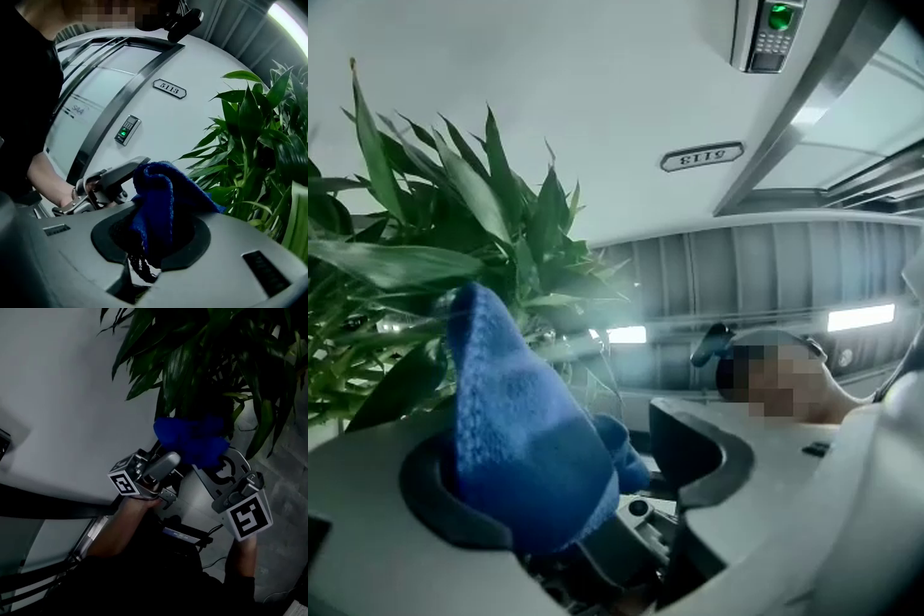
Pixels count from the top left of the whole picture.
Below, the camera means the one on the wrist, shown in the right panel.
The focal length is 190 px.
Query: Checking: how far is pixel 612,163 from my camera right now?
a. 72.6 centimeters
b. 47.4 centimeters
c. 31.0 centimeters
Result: b.
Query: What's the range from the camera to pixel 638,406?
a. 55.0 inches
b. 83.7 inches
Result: b.
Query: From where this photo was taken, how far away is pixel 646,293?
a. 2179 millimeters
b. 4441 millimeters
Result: a.
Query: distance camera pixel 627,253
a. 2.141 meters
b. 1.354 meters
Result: a.
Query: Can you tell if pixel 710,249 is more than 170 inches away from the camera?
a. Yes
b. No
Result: b.
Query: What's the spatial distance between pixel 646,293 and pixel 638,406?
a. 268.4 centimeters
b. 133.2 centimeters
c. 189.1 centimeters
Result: b.
